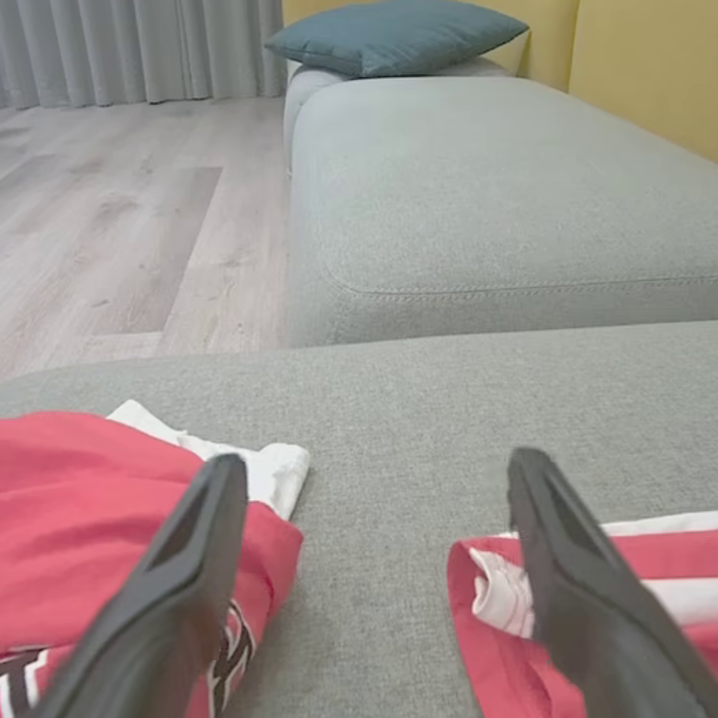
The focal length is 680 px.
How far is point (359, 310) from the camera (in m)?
0.589
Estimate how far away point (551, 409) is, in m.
0.341
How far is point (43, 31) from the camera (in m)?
3.176
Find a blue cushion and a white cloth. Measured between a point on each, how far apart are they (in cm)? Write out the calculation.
Blue cushion: pixel (407, 35), depth ≈ 150.3 cm
White cloth: pixel (279, 465), depth ≈ 28.6 cm
Gap across the image ≈ 88.4 cm
Depth gap = 150.3 − 28.6 = 121.7 cm
Straight-line distance = √(gap across the image² + depth gap²) = √(88.4² + 121.7²) = 150.4 cm
